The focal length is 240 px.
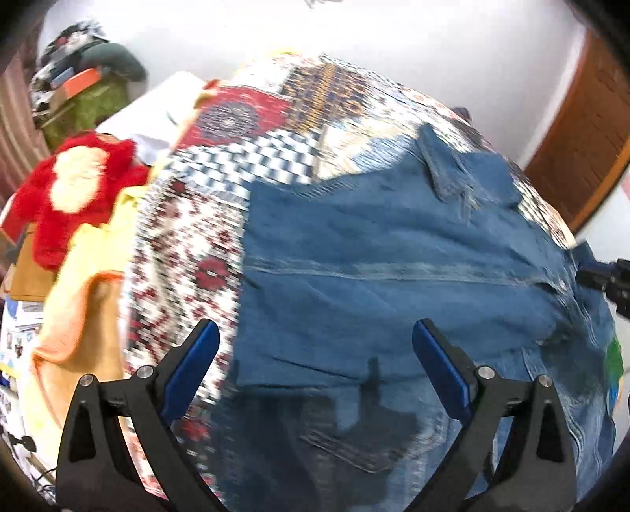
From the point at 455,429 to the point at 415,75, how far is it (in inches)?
64.86

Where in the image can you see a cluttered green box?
(91, 102)

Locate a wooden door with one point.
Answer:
(583, 130)

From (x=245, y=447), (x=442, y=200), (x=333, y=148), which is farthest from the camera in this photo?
(x=333, y=148)

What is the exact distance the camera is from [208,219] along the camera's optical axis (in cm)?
24.6

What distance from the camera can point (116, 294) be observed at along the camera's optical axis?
162 mm

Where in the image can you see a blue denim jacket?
[394, 252]

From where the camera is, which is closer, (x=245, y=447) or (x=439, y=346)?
(x=439, y=346)

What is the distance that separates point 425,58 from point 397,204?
4.783ft

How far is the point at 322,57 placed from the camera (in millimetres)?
494

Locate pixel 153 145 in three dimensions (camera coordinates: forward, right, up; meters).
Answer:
(0.440, -0.388, 0.258)

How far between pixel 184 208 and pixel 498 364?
14.30 inches

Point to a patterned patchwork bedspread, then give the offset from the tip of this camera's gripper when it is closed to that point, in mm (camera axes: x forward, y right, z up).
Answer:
[189,236], offset (101, -133, 52)

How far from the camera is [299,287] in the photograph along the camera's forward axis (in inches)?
8.11

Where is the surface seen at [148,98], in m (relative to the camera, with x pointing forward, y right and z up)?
(0.513, -0.535, 0.495)

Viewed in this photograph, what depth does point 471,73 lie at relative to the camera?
100.7 centimetres

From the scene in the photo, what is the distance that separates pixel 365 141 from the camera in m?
0.31

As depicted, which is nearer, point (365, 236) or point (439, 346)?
point (439, 346)

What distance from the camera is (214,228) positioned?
9.69 inches

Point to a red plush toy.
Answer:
(75, 189)

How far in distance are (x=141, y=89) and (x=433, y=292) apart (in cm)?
177.4

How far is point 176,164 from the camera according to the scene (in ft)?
0.79
